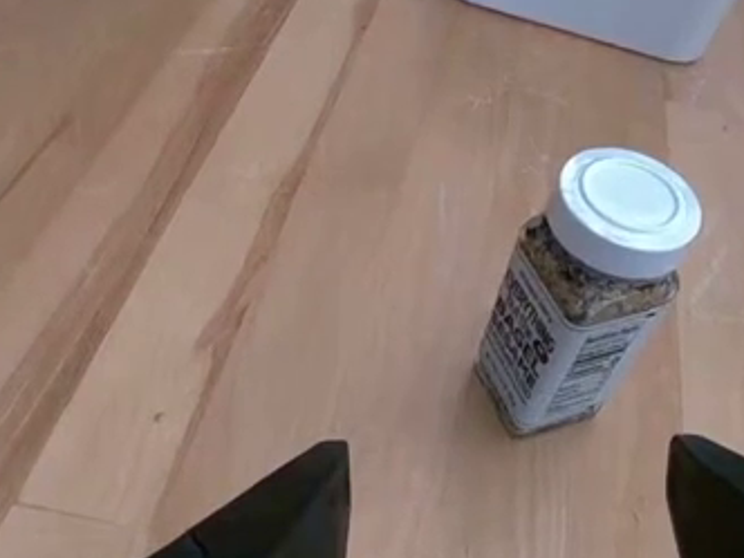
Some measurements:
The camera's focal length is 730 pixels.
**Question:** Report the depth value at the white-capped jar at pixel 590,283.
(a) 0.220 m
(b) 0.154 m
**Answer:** a

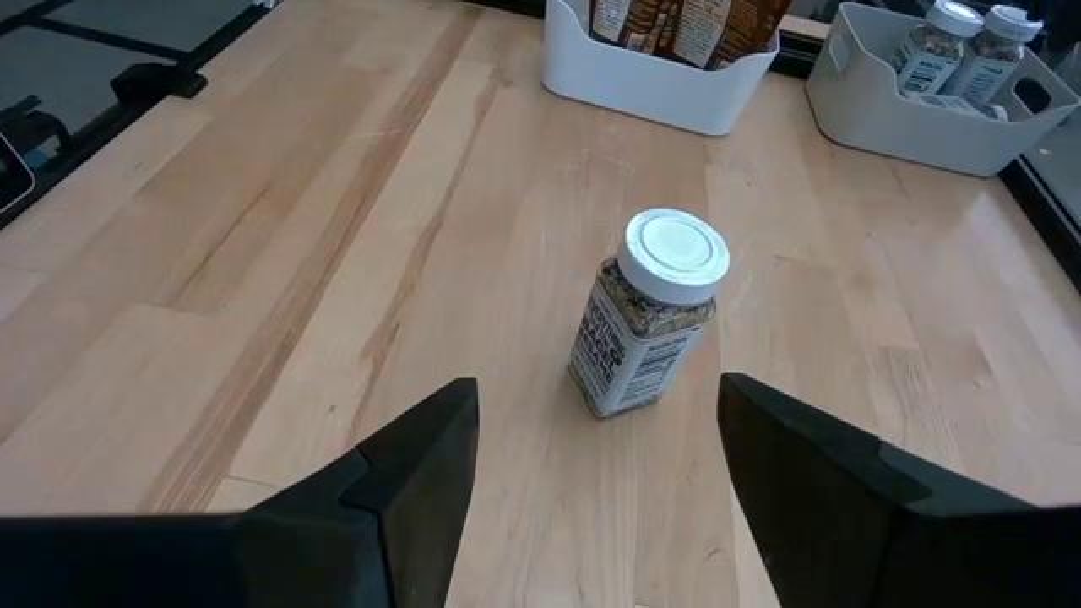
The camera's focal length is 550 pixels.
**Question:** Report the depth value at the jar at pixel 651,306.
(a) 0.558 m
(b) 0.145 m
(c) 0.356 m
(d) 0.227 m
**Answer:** d

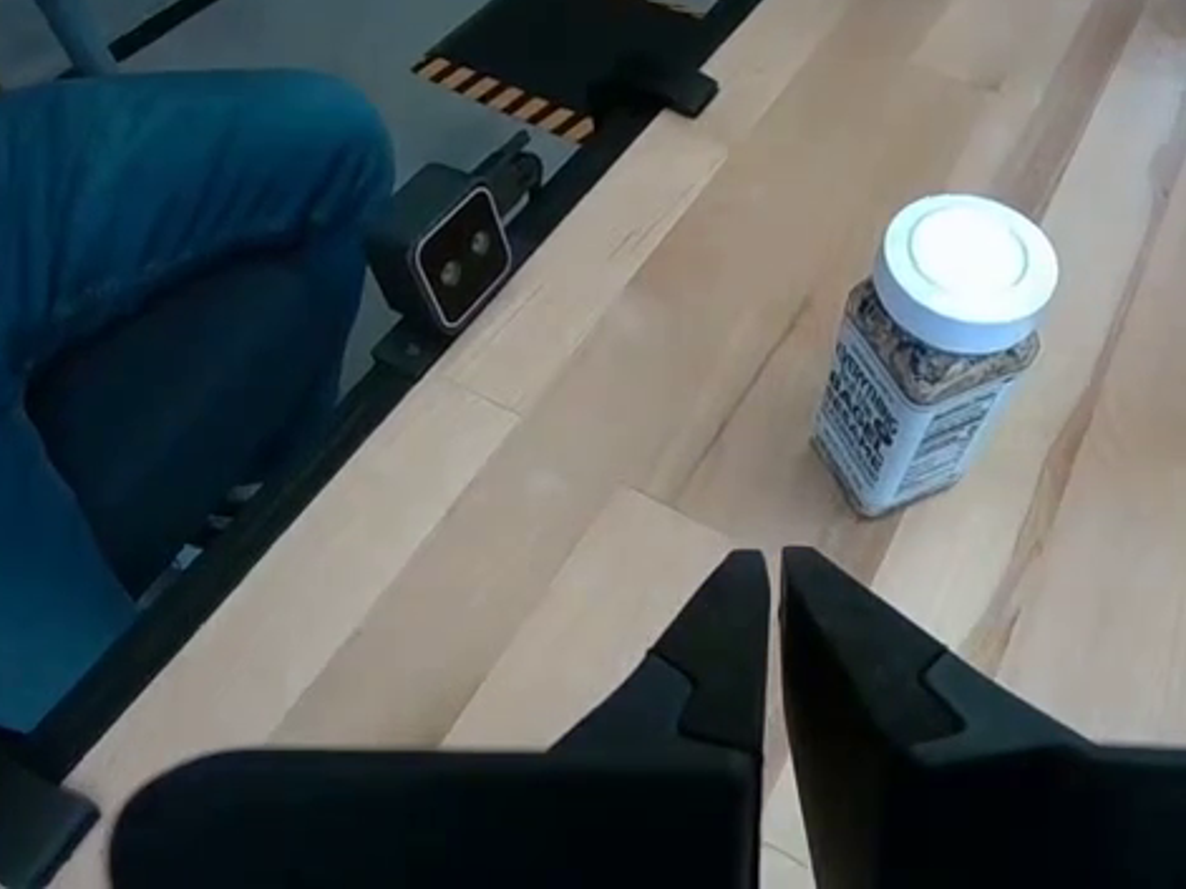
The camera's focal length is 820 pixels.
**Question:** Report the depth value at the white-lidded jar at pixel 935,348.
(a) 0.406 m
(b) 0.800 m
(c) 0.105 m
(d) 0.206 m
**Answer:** d

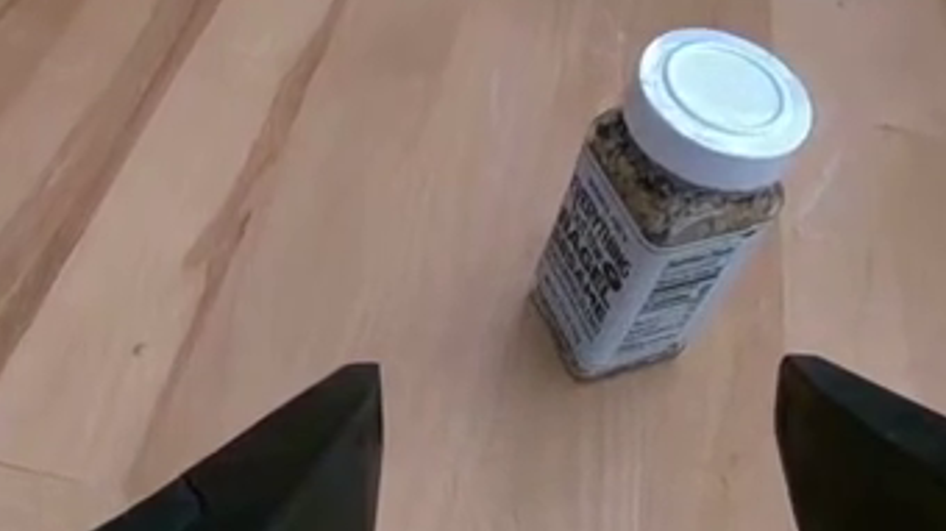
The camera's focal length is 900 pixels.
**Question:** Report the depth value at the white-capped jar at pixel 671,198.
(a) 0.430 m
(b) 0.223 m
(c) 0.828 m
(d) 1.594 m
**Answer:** b

